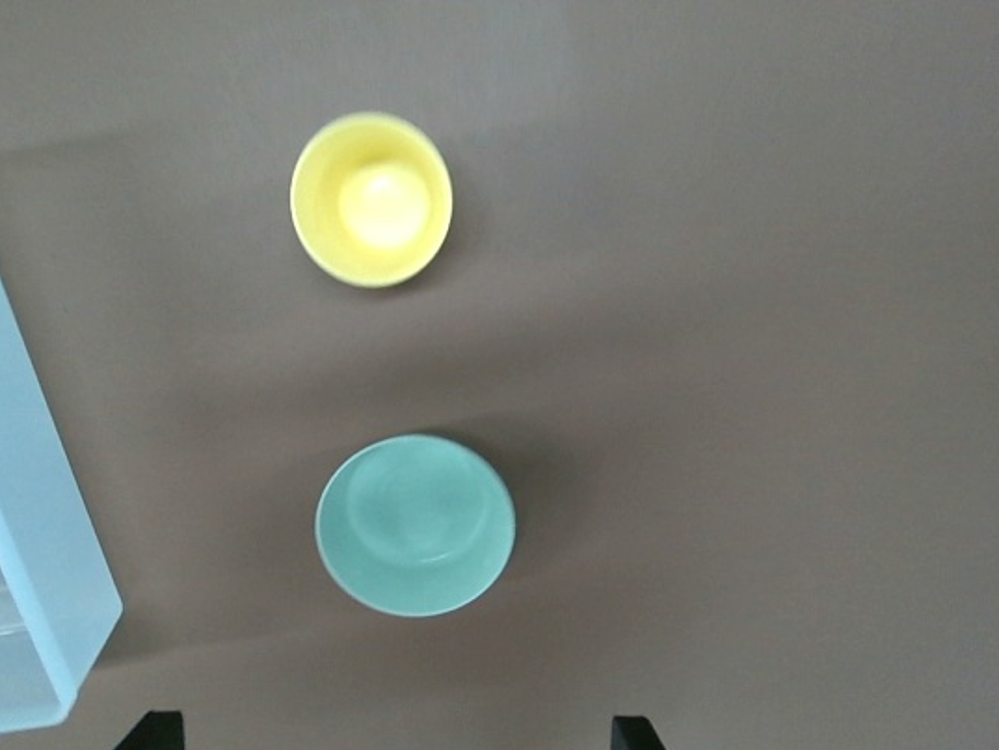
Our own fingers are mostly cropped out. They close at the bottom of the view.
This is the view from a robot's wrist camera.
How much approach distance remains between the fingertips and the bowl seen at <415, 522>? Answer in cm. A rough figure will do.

Still 32 centimetres.

